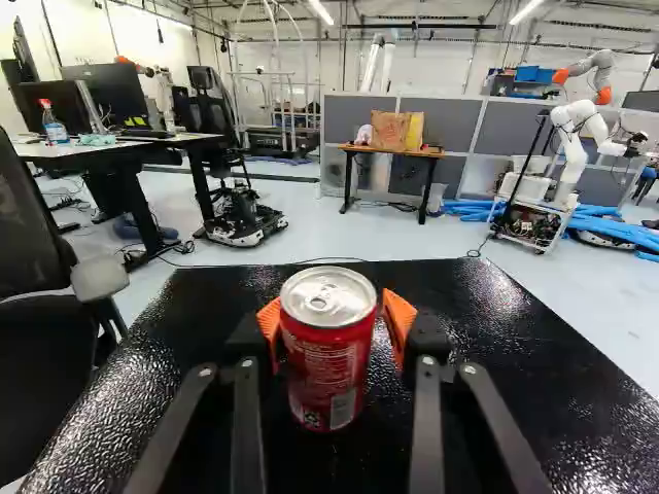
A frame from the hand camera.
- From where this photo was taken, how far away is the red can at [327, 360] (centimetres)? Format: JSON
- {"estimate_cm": 13.2}
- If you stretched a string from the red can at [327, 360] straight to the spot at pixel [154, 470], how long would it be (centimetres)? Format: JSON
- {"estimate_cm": 7.8}
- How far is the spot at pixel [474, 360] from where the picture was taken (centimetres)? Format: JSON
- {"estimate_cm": 22.7}
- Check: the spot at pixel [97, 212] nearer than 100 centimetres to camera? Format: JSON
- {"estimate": false}
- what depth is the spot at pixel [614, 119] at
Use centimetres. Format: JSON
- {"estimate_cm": 235.4}
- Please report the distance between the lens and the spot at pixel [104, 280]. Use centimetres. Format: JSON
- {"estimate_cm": 53.8}
